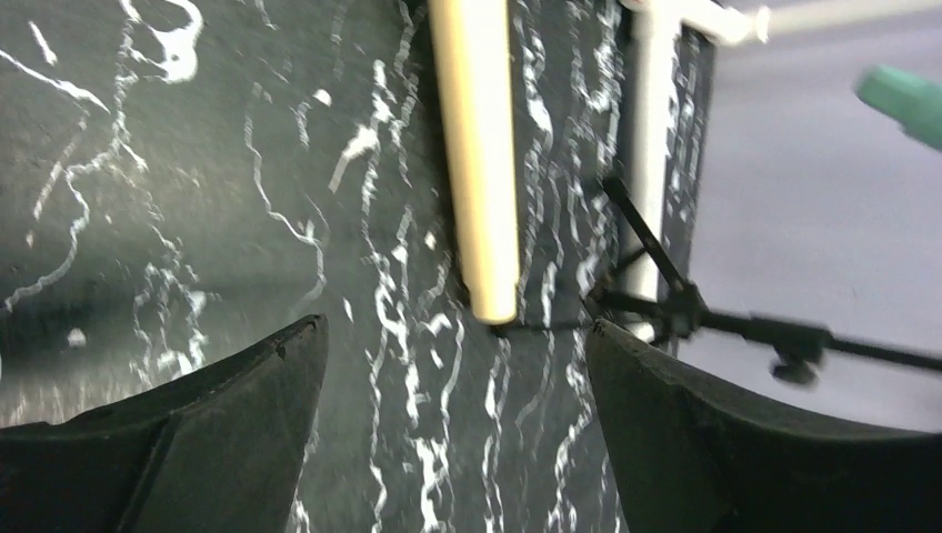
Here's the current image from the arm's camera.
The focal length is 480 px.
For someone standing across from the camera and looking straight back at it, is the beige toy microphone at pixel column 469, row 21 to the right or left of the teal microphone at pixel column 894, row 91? right
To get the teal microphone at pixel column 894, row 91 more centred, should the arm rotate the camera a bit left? no
